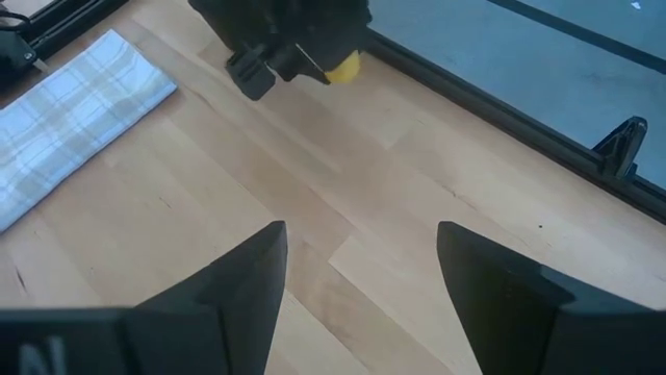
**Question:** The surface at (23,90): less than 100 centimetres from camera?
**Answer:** Yep.

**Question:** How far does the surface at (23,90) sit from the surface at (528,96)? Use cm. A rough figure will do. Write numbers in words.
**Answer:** One hundred fifty-four centimetres.

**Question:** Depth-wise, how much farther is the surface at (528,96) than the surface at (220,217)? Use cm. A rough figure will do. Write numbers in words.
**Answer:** Ninety-eight centimetres.

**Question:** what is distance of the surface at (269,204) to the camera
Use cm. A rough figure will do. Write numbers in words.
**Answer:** Thirty-eight centimetres.

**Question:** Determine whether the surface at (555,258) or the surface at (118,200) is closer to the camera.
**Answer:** The surface at (555,258).

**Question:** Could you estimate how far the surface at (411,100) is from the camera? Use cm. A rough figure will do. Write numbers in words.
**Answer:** Forty-two centimetres.

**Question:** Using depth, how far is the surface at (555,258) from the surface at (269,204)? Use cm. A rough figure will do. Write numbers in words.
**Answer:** Thirty centimetres.

